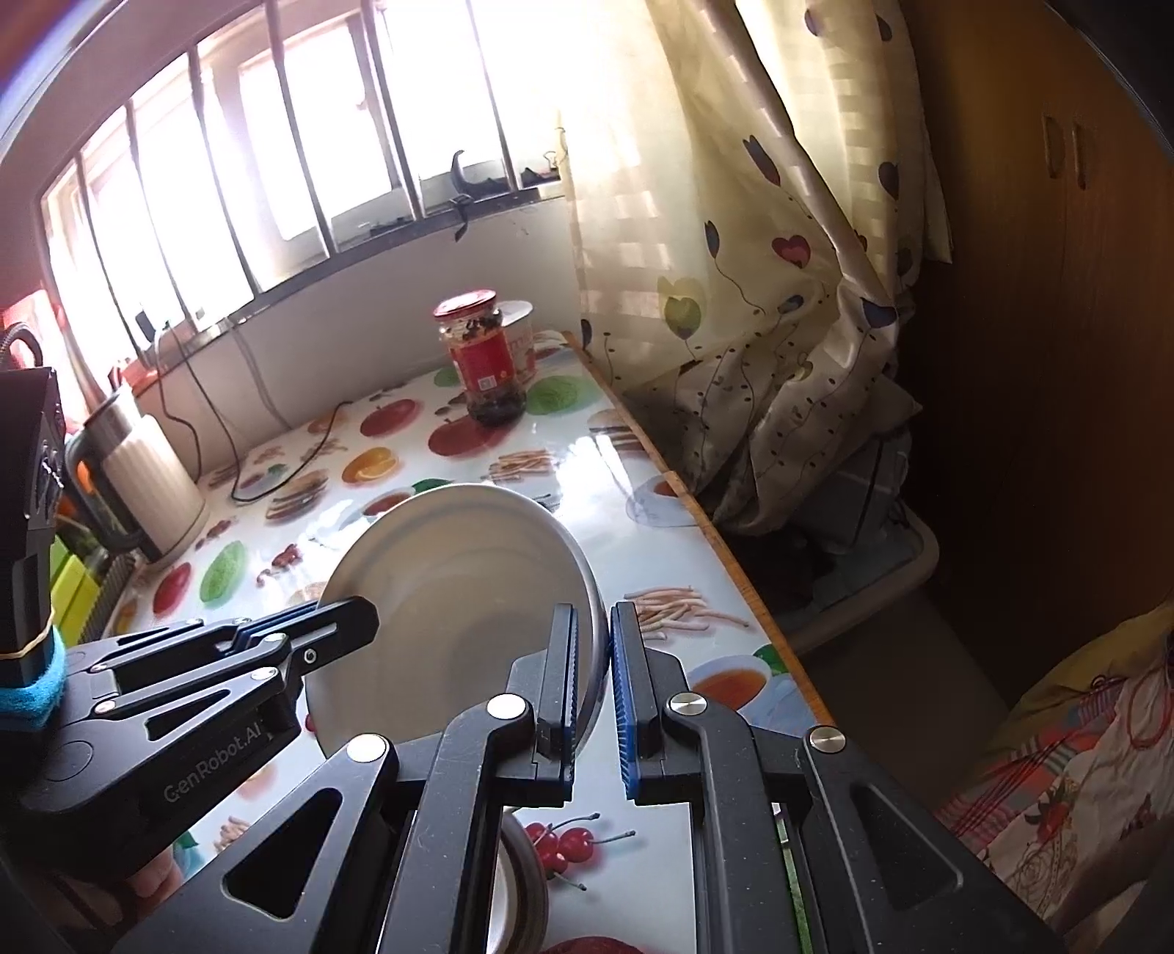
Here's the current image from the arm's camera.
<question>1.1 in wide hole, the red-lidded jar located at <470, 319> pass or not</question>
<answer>No</answer>
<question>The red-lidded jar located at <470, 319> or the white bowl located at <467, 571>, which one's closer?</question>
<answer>white bowl</answer>
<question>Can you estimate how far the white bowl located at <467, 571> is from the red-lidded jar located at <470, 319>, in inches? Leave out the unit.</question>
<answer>12.4</answer>
